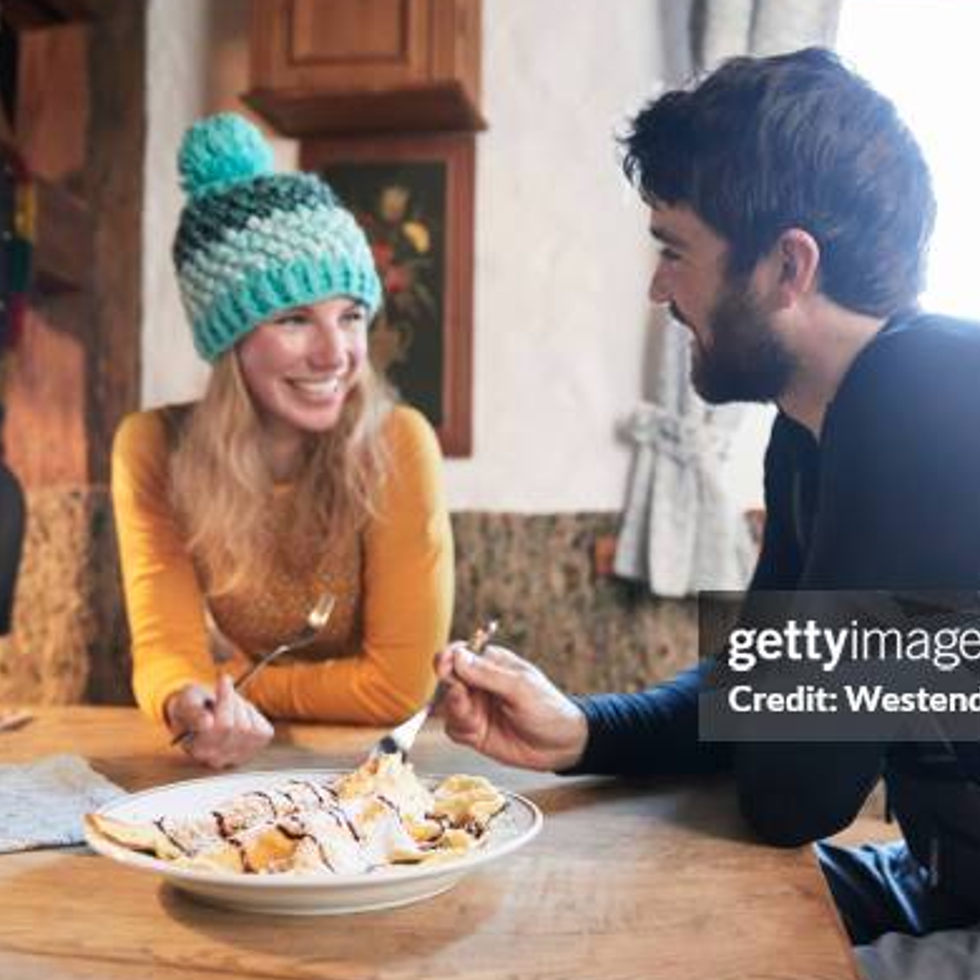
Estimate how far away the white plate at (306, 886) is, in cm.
70.7
